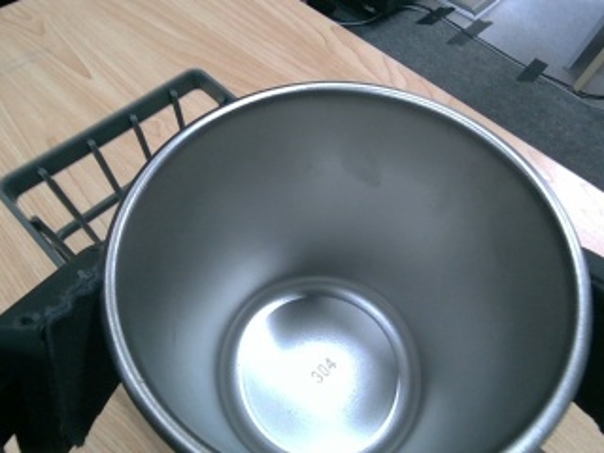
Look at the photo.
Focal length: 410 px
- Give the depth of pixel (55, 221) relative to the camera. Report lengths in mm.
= 247
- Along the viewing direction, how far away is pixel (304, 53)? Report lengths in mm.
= 340
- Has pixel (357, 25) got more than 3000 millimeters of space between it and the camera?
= no
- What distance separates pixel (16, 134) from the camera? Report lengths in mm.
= 279
